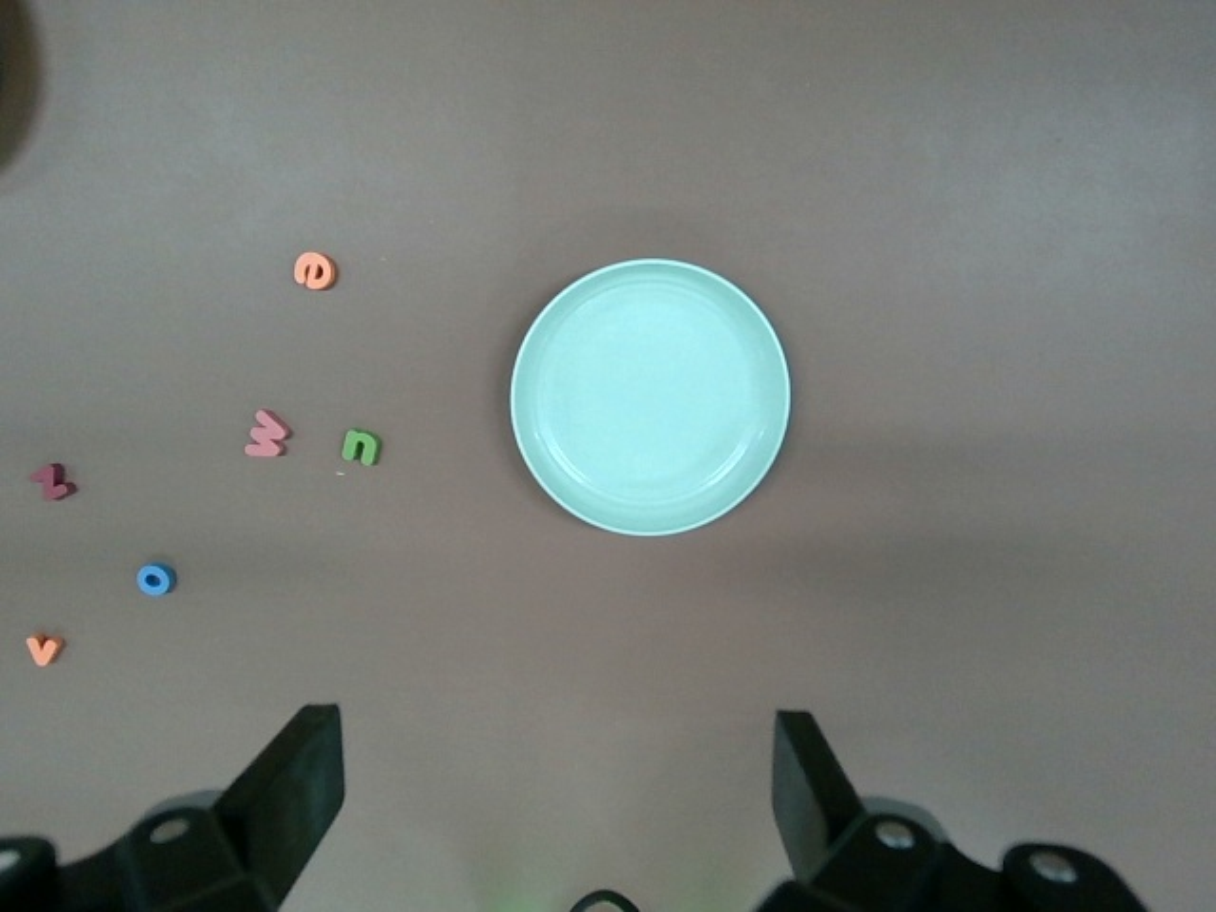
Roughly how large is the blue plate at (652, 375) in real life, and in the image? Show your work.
Actual size ≈ 19.8 cm
Edge pixels: (512, 397), (789, 397)
Size in the image = 789 − 512 = 277 px
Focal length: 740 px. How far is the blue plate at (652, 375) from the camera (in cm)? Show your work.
Depth = focal length × actual size ÷ size in the image = 740 × 19.8 ÷ 277 = 52.9 cm
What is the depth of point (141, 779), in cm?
62.1
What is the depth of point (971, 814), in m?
0.634
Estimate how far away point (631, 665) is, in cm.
59.9
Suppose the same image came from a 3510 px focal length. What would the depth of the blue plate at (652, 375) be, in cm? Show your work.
Depth = focal length × actual size ÷ size in the image = 3510 × 19.8 ÷ 277 = 250.9 cm
